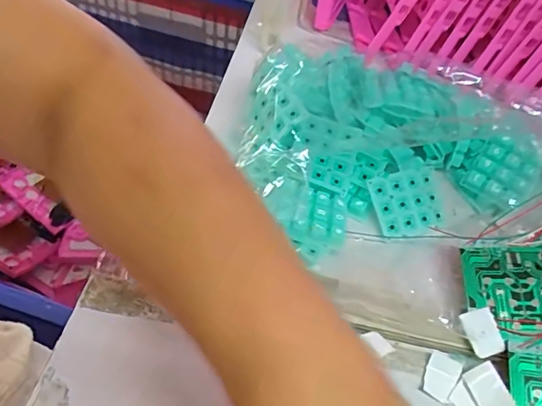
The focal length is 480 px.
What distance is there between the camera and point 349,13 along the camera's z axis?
535 mm

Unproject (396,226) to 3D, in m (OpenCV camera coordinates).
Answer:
(0.096, 0.018, 0.367)

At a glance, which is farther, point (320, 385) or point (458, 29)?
point (458, 29)

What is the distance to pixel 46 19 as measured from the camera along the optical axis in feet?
0.744

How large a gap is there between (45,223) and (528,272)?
91.9 cm

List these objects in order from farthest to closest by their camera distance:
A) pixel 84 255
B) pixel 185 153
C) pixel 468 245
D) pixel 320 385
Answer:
pixel 84 255 → pixel 468 245 → pixel 185 153 → pixel 320 385

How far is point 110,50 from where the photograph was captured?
240 millimetres

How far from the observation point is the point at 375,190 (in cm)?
37.4

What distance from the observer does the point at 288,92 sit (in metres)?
0.361

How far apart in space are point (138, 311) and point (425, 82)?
29.5cm

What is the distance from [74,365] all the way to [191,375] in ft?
0.233

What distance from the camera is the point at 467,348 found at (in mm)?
317

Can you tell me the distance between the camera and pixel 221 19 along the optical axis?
1.084 meters

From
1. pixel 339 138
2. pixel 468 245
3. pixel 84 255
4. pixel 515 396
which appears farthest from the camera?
pixel 84 255

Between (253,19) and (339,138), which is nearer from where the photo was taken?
(339,138)

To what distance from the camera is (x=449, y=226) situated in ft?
1.228

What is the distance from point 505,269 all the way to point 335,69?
208 millimetres

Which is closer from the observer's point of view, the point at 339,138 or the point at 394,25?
the point at 339,138

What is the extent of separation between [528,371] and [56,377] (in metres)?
0.289

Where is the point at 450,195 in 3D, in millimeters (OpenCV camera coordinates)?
(151, -6, 402)

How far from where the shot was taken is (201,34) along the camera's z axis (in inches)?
45.79

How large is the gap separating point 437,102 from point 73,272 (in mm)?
813

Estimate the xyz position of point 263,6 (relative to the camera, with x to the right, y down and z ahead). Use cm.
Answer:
(-0.8, -20.7, 50.5)
